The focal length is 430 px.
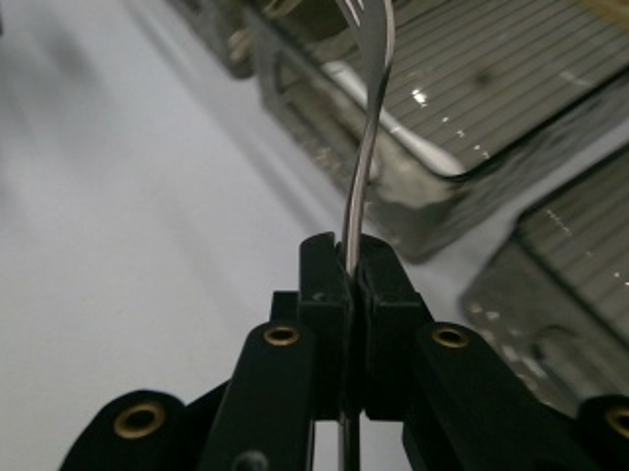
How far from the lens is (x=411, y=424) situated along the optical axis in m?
0.073

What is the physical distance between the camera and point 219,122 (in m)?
0.271

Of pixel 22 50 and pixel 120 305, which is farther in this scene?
pixel 22 50

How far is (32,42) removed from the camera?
314 millimetres

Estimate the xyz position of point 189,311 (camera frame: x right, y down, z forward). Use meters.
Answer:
(-0.063, 0.038, 0.212)

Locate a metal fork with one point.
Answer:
(368, 118)

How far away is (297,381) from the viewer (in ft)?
0.191

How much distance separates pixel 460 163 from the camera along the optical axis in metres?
0.250

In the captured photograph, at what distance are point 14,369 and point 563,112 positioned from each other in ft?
0.884

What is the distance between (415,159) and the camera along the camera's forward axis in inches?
6.36

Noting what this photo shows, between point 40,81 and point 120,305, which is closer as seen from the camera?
point 120,305

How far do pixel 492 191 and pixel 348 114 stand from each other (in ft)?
0.238

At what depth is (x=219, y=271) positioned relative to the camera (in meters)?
0.222

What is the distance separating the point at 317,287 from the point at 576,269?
19.1 cm

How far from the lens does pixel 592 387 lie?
150 mm

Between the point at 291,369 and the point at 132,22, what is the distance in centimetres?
34.7

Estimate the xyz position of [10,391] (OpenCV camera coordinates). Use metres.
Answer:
(-0.144, 0.074, 0.195)

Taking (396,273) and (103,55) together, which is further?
(103,55)
